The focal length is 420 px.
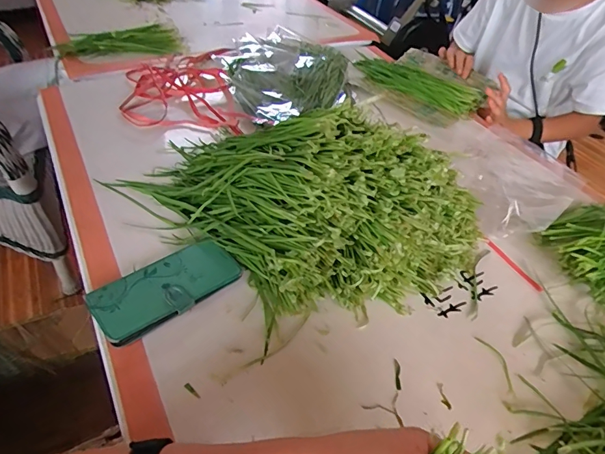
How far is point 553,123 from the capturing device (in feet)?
3.20

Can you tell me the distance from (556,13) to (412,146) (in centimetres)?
70.8

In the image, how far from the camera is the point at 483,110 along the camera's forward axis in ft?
2.94

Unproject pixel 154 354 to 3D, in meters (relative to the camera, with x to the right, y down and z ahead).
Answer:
(-0.148, 0.127, 0.418)

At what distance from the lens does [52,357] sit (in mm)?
950

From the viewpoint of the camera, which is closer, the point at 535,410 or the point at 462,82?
the point at 535,410

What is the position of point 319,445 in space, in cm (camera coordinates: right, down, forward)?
(1.2, 14.9, 28.7)

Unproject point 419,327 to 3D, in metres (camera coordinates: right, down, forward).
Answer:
(0.136, 0.116, 0.485)

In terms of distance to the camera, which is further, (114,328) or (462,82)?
(462,82)

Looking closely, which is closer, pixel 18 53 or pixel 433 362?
pixel 433 362

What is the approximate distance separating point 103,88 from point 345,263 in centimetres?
64.9

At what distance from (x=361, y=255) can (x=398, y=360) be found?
0.402 ft

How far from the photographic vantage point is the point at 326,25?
47.24 inches

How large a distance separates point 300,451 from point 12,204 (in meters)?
1.06

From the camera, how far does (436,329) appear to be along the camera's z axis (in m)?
0.48

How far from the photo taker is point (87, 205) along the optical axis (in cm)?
58.2

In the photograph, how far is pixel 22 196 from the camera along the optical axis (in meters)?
1.03

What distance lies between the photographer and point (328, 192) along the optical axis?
0.46 meters

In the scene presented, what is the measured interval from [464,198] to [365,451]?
0.33 meters

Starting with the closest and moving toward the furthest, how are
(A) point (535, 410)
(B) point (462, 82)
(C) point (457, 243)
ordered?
(A) point (535, 410)
(C) point (457, 243)
(B) point (462, 82)

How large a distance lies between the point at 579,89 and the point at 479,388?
81.1cm

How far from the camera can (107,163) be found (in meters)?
0.66

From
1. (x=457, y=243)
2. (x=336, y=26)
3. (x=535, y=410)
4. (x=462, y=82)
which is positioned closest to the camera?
(x=535, y=410)
